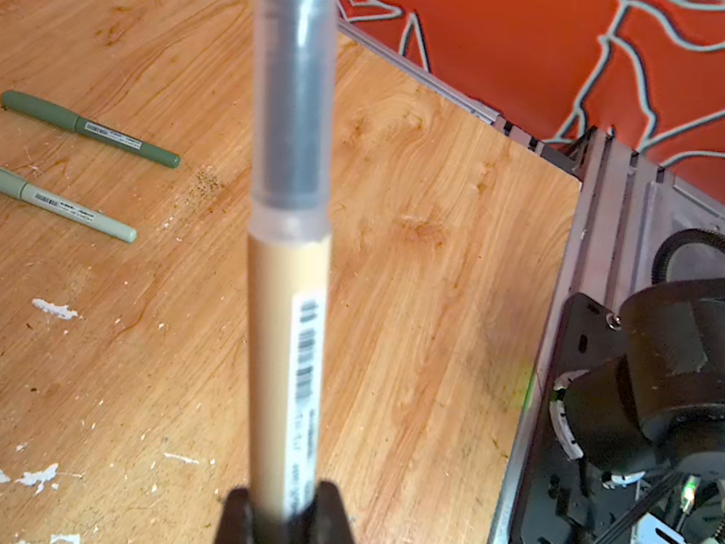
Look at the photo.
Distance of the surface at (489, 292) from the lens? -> Roughly 45.6 centimeters
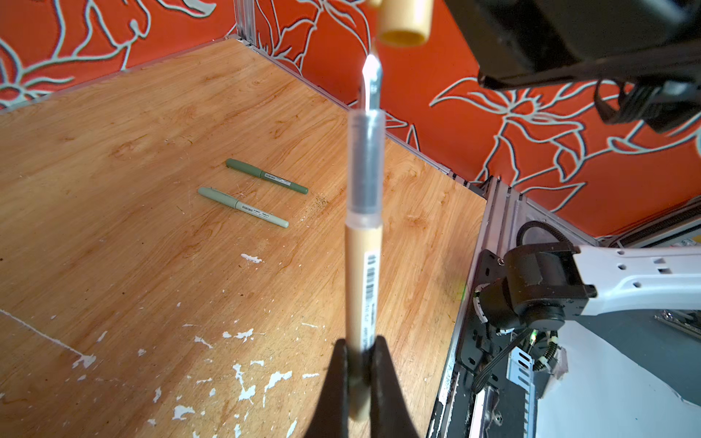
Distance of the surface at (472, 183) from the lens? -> Roughly 61.2 centimeters
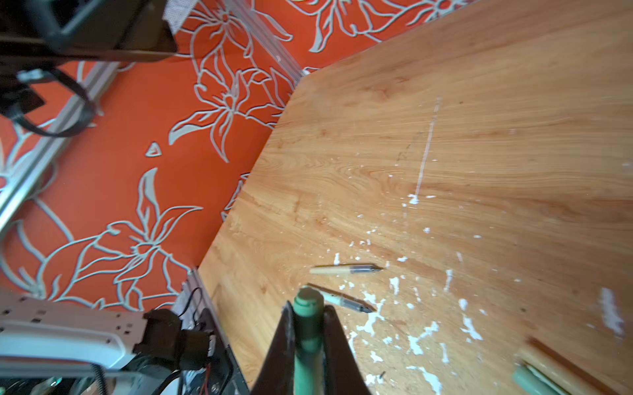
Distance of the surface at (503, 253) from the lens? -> Roughly 21.5 centimeters
